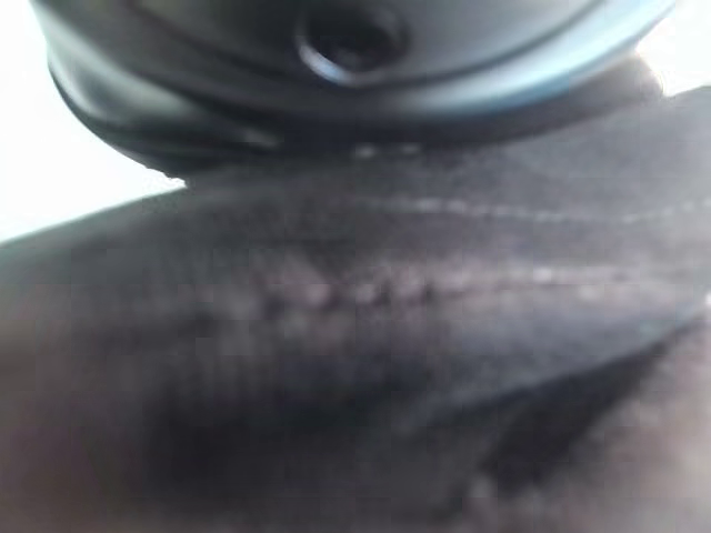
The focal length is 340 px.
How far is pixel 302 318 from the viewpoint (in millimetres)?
50

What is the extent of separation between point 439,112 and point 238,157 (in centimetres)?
3.7

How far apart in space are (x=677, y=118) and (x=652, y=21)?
0.024 meters

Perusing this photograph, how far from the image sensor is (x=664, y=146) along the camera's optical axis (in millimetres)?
70

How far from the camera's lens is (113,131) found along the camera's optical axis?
2.42 inches

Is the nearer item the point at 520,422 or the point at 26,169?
the point at 520,422

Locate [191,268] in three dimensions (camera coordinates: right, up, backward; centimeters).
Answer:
(-2.8, 0.2, -5.2)

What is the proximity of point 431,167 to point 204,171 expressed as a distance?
0.139 feet

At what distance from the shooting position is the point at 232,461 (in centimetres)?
4.4

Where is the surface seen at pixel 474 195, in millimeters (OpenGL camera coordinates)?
(18, 15, -60)

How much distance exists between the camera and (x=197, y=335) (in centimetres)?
4.8

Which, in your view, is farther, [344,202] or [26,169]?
[26,169]

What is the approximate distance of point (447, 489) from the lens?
0.043m

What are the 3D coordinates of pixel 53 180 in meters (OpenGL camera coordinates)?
(-0.079, 0.025, -0.083)

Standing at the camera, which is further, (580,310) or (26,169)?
(26,169)

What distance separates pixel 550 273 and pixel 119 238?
2.71 inches

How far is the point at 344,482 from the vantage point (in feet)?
0.141

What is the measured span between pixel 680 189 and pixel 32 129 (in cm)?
14.5

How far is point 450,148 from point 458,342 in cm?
3.8

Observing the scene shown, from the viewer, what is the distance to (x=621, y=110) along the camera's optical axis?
7.1 centimetres

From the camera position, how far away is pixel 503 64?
0.056 meters
